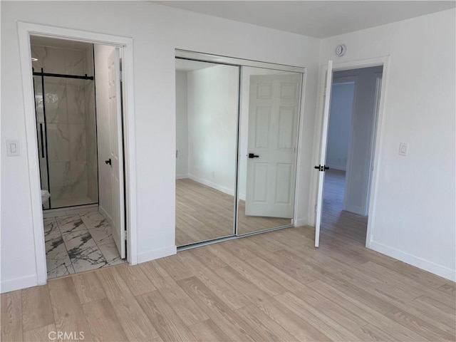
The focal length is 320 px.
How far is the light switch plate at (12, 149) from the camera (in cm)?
240.0
